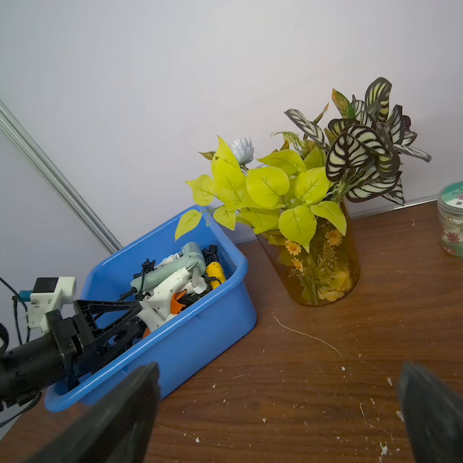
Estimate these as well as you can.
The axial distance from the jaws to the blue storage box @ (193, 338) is 0.226 m.
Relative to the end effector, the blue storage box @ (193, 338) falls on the left.
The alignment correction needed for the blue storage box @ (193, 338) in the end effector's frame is 0.123 m to the left and 0.226 m down.
